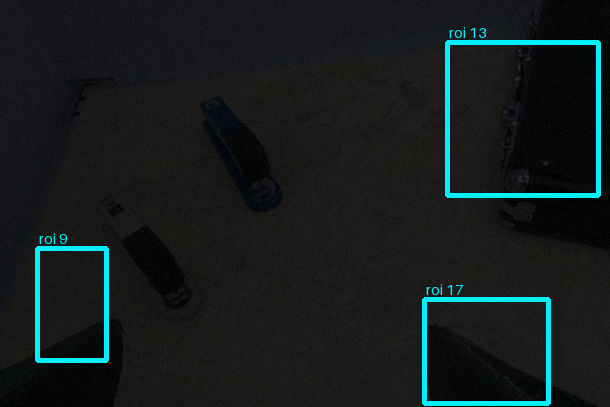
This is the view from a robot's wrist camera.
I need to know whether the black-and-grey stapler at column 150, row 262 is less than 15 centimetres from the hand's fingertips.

no

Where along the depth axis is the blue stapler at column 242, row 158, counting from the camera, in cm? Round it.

47 centimetres

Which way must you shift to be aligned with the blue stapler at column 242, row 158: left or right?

left

